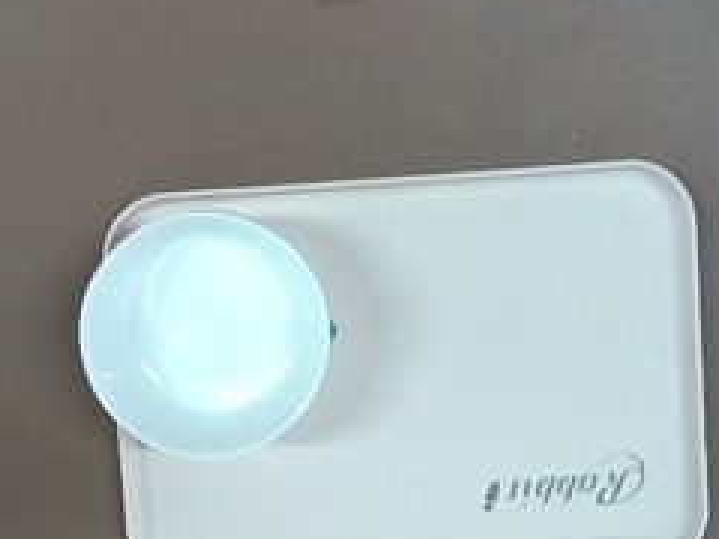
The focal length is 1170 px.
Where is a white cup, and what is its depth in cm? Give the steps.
Position in the image: (202, 318)
Edges: (94, 390), (316, 279)
Apparent size = √((316 − 94)² + (390 − 279)²) = 248 px
True size ≈ 12.1 cm
Depth = focal length × true size / apparent size = 1170 × 12.1 / 248 = 57.1 cm
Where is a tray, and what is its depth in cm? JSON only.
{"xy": [501, 432], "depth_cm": 61.1}
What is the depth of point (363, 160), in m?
0.603
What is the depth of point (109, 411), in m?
0.561
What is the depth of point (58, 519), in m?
0.616
